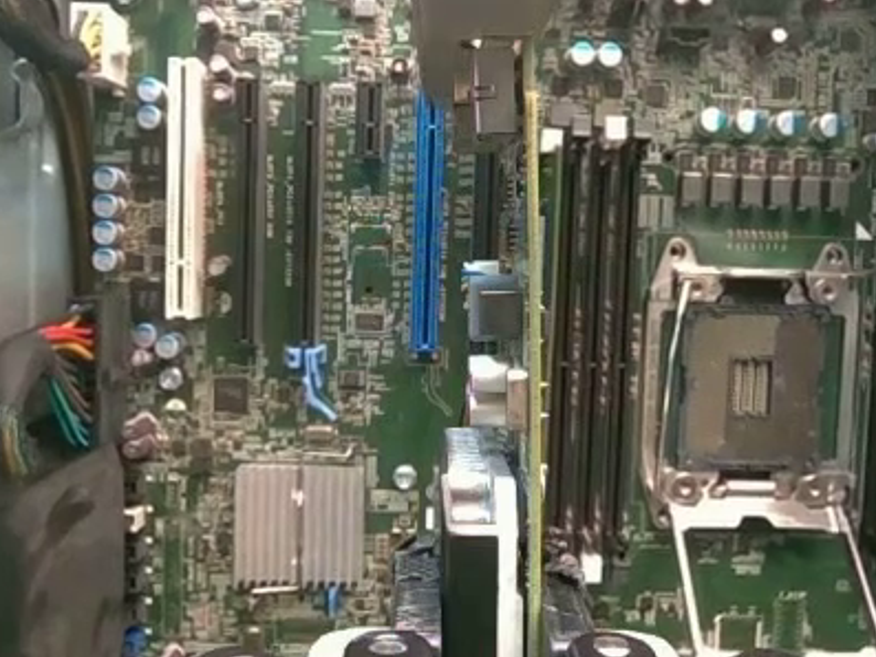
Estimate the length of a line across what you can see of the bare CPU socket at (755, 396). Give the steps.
Real span ~ 5.6 cm
Endpoints: (754, 468), (758, 312)
Span in the image = sqrt((758 - 754)**2 + (468 - 312)**2) = 156 px
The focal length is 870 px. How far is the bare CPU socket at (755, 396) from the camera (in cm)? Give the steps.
Depth = focal length * real span / span in the image = 870 * 5.6 / 156 = 31.2 cm
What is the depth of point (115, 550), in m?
0.27
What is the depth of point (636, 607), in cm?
31.1
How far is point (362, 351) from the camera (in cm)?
30.3
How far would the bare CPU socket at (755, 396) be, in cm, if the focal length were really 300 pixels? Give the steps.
Depth = focal length * real span / span in the image = 300 * 5.6 / 156 = 10.8 cm
